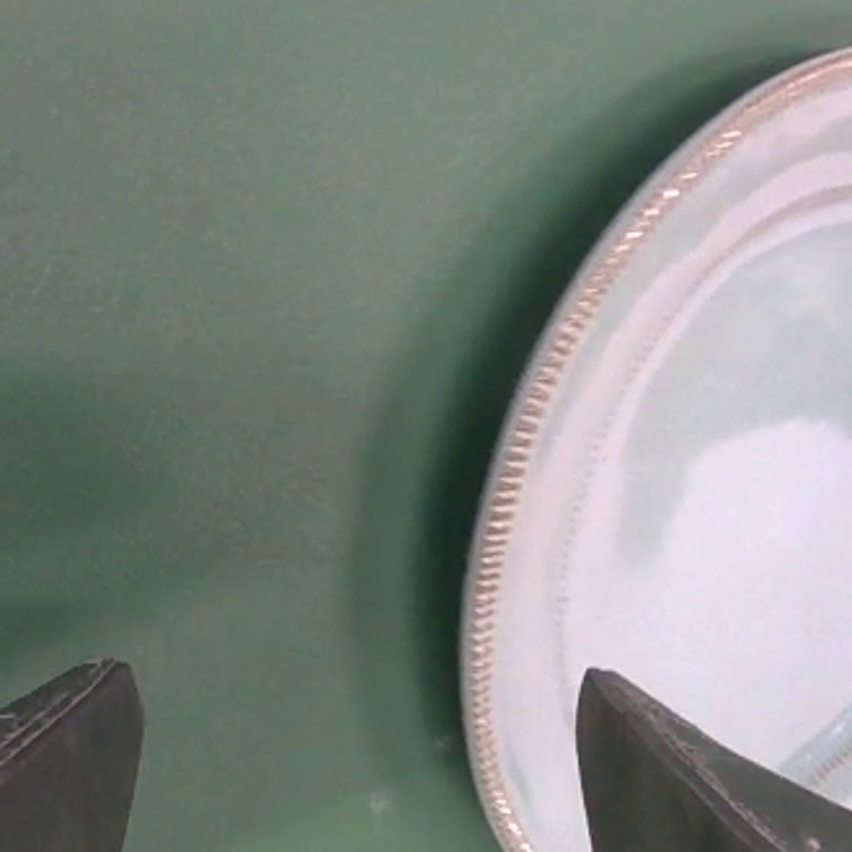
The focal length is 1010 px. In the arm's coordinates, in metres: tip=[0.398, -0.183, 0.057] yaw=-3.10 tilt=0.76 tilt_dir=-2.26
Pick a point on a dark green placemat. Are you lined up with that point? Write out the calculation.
Dark green placemat: at (132, 272)
Going straight down, the gripper lands at: (230, 589)
Offset right in the picture ≈ -0.015 m
Offset up in the picture ≈ 0.057 m
Picture right, in the arm's axes = (cos(yaw), sin(yaw)) = (cos(-3.10), sin(-3.10)) = (-0.999, -0.042)
Picture up, in the arm's axes = (-sin(yaw), cos(yaw)) = (0.042, -0.999)
Move = offset right * picture right + offset up * picture up = -0.015 * (-0.999, -0.042) + 0.057 * (0.042, -0.999) = (0.017, -0.056) m
New position = tip + move = (0.398, -0.183) + (0.017, -0.056) = (0.415, -0.239) m
Length of the move = sqrt(0.017^2 + (-0.056)^2) = 0.059 m
Lined up (within 0.02 m)? 0.059 >= 0.02, so no
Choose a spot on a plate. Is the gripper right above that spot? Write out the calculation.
Plate: at (781, 466)
Going straight down, the gripper lands at: (230, 589)
Offset right in the picture ≈ 0.142 m
Offset up in the picture ≈ 0.007 m
Picture right, in the arm's axes = (cos(yaw), sin(yaw)) = (cos(-3.10), sin(-3.10)) = (-0.999, -0.042)
Picture up, in the arm's axes = (-sin(yaw), cos(yaw)) = (0.042, -0.999)
Move = offset right * picture right + offset up * picture up = 0.142 * (-0.999, -0.042) + 0.007 * (0.042, -0.999) = (-0.142, -0.013) m
New position = tip + move = (0.398, -0.183) + (-0.142, -0.013) = (0.256, -0.196) m
Length of the move = sqrt((-0.142)^2 + (-0.013)^2) = 0.143 m
Lined up (within 0.02 m)? 0.143 >= 0.02, so no
